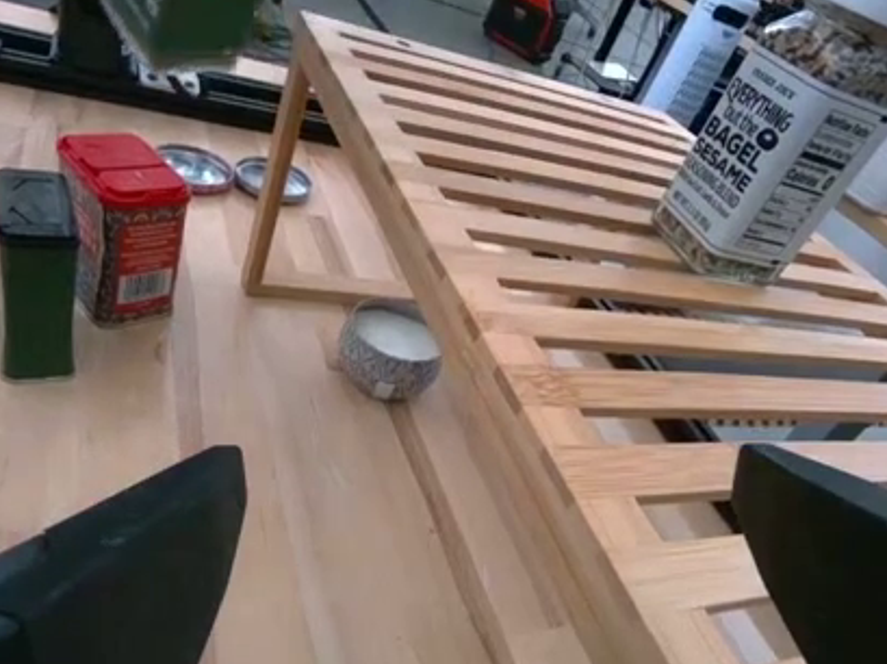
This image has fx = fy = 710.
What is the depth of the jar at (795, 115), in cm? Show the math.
Real size ≈ 5.3 cm
Endpoints: (737, 73), (862, 164)
Apparent size = √((862 - 737)² + (164 - 73)²) = 155 px
Depth = focal length · real size / apparent size = 710 · 5.3 / 155 = 24.3 cm
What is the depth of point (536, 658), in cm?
31.6
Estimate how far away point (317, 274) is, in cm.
48.4
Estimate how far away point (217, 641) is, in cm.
27.2
